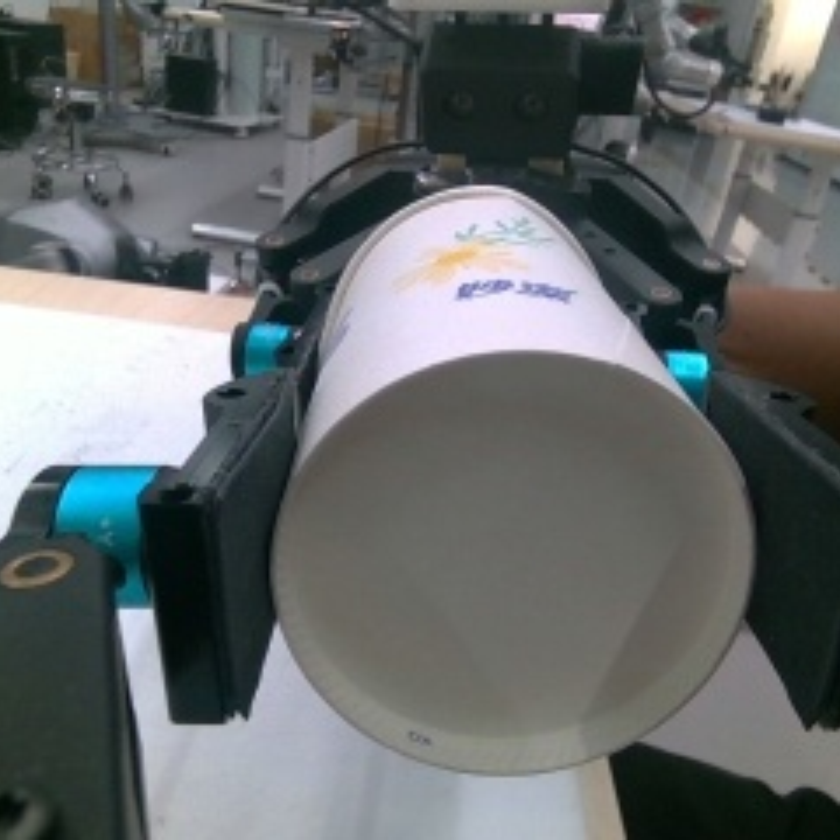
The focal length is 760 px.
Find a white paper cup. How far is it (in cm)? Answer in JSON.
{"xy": [509, 579], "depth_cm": 8.2}
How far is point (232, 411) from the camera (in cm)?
9.2
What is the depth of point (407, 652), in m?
0.084
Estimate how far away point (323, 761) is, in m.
0.229
